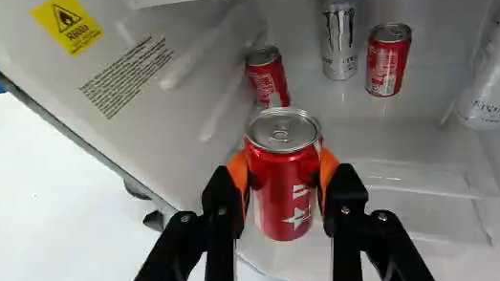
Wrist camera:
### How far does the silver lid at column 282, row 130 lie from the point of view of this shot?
Around 0.180m

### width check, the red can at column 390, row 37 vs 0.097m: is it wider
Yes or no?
No

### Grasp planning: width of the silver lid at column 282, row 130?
Around 0.055m

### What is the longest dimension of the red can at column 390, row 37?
Around 0.113m

